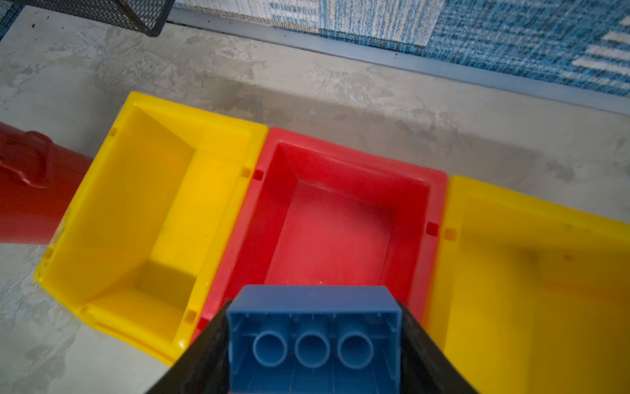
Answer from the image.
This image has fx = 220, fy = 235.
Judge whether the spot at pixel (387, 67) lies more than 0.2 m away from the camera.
Yes
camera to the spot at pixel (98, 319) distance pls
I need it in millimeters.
174 mm
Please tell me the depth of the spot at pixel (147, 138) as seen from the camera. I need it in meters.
0.19 m
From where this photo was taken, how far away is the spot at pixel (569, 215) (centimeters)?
12 cm
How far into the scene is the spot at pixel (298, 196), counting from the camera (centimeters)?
21 cm
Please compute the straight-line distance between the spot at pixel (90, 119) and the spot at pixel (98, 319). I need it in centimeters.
23 cm
